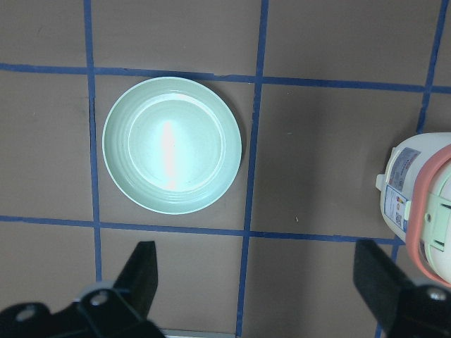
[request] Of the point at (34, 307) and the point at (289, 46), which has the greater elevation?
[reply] the point at (34, 307)
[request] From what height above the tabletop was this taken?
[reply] 489 millimetres
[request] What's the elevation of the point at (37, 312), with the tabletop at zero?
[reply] 400 millimetres
